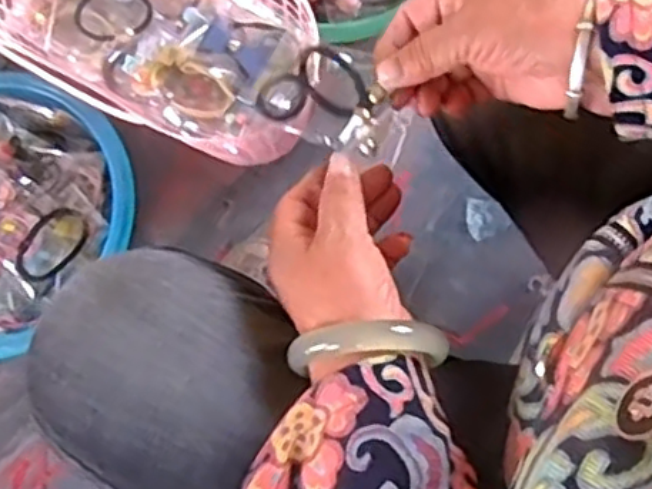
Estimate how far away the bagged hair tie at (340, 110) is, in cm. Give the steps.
Edges: (260, 82), (400, 154)
Real size ~ 8.7 cm
Size in pixels = sqrt((400 - 260)**2 + (154 - 82)**2) = 157 px
Focal length ~ 820 px
Distance from the camera = focal length * real size / size in pixels = 820 * 8.7 / 157 = 45.4 cm
